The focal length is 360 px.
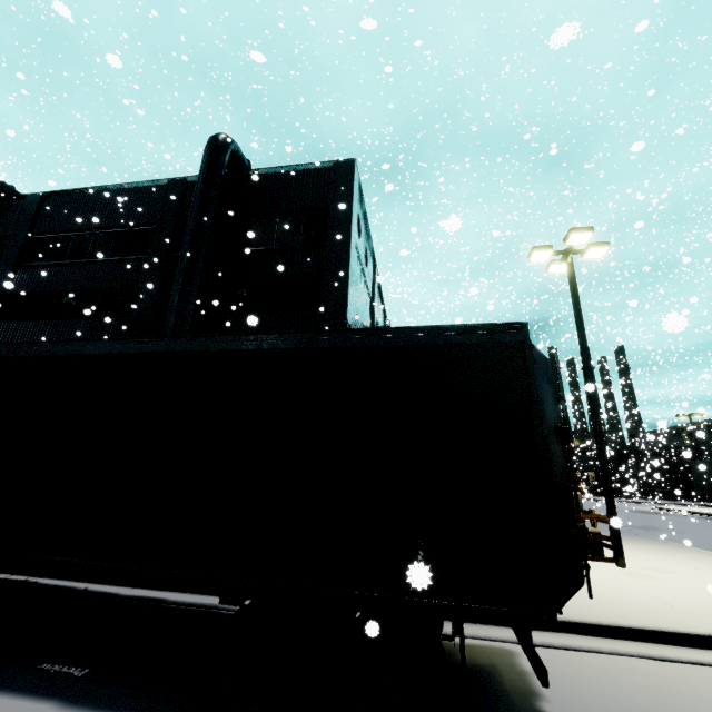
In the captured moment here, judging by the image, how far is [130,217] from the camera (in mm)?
16703

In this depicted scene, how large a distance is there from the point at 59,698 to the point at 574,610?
7294 mm

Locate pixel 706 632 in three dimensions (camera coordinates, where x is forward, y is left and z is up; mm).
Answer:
(5355, -5280, -4159)

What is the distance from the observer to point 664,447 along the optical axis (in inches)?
3110

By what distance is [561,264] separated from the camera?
1304 cm

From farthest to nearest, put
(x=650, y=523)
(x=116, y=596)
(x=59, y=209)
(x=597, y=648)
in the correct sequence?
(x=650, y=523) → (x=59, y=209) → (x=116, y=596) → (x=597, y=648)

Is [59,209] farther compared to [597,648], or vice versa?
[59,209]

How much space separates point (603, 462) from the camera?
1023cm

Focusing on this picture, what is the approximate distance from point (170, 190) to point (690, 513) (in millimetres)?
48890

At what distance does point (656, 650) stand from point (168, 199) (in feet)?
67.7

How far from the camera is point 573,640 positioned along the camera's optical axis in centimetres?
537

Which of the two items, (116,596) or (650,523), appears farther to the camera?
(650,523)

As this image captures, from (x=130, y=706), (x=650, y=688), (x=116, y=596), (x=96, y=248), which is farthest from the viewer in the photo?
(x=96, y=248)

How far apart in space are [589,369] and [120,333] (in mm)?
17391

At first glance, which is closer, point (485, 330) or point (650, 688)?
point (485, 330)

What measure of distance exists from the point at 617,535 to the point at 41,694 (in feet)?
39.4

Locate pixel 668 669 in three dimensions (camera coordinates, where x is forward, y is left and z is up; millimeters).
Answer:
(4816, -4222, -4237)

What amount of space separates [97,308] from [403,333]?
638 inches

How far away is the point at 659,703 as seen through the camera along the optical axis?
4.04 metres

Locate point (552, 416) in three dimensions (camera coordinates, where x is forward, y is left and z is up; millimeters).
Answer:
(4211, -2323, -717)

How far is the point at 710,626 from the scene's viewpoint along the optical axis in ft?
18.3

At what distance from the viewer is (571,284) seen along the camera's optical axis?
475 inches

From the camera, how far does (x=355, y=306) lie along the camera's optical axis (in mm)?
16094
